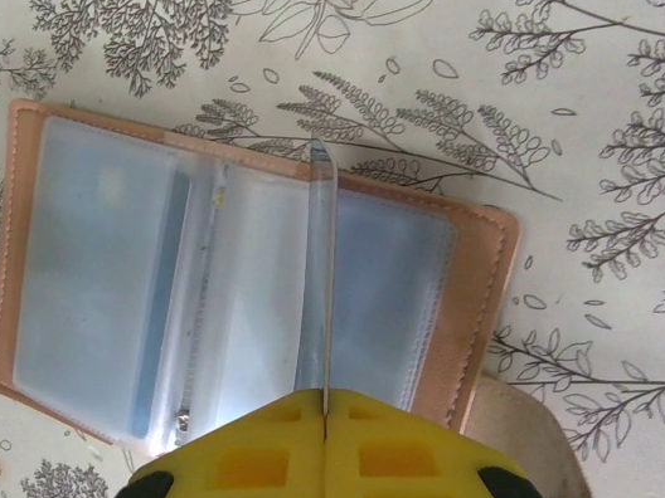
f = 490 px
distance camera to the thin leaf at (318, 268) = 0.13 meters
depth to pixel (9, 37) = 0.17 meters
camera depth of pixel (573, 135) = 0.11 meters
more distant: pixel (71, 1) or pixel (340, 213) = pixel (71, 1)
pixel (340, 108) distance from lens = 0.13 meters
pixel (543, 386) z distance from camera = 0.12 meters
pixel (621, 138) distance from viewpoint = 0.11 meters
